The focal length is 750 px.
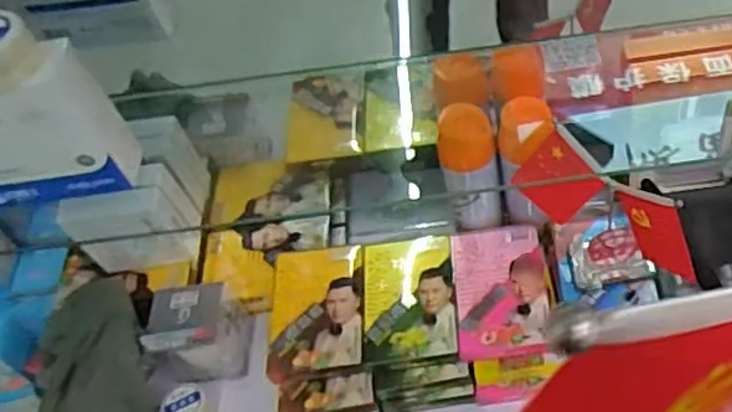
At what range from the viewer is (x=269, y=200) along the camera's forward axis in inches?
41.16

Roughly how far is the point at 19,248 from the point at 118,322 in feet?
0.74

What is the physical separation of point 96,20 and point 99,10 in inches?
0.65

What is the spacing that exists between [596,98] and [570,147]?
0.26 m

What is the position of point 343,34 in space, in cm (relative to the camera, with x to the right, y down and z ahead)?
(-5.4, -56.5, 253.9)

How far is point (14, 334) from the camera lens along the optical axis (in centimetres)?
91.1

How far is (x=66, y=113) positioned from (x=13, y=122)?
40 mm

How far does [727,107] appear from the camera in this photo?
0.84 meters

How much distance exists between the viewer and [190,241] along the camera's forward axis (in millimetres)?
971

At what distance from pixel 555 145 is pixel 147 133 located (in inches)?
18.67

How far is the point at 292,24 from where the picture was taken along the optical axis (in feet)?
8.01

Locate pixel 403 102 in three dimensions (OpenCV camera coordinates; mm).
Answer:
(61, -147, 1077)

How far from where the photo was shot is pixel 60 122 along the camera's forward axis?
72.0cm

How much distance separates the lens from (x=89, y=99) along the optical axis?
71.3 centimetres

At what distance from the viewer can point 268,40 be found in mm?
2427

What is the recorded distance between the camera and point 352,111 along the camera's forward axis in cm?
109.9

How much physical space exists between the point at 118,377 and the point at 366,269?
0.957 feet

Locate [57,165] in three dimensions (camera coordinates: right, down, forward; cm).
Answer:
(-27.4, -3.7, 76.1)
